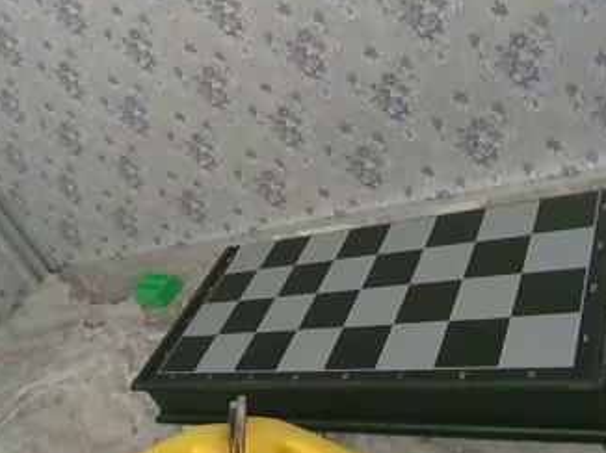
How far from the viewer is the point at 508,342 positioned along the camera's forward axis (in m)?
0.440

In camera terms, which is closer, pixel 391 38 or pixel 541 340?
pixel 541 340

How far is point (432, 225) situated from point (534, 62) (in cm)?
16.0

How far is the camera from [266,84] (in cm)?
70.6

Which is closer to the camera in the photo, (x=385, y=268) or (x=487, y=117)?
(x=385, y=268)

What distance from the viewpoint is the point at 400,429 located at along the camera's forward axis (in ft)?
1.550

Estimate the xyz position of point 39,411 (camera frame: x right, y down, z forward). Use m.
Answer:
(-0.260, 0.183, 0.704)

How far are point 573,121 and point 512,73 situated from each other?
6.5 cm

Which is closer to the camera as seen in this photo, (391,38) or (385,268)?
(385,268)

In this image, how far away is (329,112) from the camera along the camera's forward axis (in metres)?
0.700

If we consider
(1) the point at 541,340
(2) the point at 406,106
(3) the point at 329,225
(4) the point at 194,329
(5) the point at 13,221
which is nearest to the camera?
(1) the point at 541,340

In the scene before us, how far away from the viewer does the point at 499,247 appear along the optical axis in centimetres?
51.5

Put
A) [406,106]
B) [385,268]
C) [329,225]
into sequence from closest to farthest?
[385,268], [406,106], [329,225]

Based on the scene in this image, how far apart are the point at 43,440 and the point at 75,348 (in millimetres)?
134

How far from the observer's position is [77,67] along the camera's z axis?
782 millimetres

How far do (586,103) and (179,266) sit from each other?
0.448 meters

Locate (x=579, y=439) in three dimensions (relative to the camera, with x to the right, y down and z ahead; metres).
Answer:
(0.147, 0.114, 0.412)

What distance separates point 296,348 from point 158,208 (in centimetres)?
40.6

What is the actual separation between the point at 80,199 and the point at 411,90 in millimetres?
478

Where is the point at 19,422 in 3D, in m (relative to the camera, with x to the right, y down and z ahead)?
(-0.280, 0.194, 0.701)

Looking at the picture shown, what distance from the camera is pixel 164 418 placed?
0.593 m

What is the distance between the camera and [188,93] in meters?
0.748

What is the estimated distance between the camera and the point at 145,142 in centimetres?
81.5
